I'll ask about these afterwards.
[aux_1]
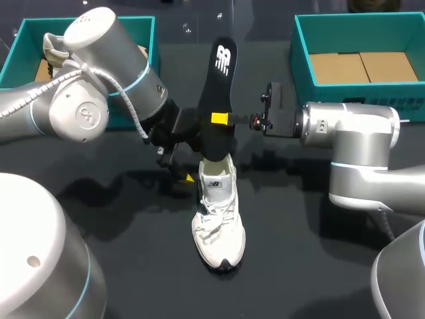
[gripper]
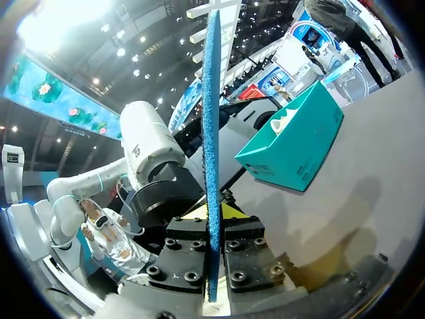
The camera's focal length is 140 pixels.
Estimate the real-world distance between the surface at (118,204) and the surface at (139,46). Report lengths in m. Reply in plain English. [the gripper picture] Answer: Straight line: 5.3 metres.
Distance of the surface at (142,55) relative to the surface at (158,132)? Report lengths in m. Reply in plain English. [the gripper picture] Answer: Looks like 5.9 metres.
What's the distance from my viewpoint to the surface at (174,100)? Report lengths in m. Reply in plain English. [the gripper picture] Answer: 6.7 metres or so.
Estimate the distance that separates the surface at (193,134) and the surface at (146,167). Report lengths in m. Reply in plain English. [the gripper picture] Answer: 2.6 metres
